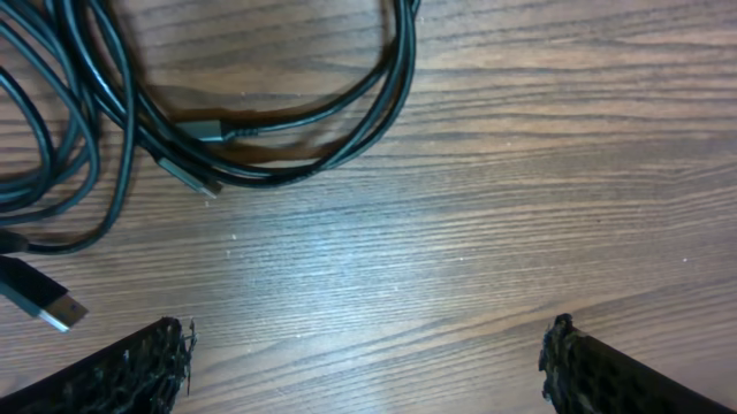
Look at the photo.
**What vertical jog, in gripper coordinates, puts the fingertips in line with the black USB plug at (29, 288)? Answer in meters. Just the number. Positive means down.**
0.027

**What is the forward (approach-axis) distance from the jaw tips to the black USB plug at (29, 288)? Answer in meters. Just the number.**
0.054

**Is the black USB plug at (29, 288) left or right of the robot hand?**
left

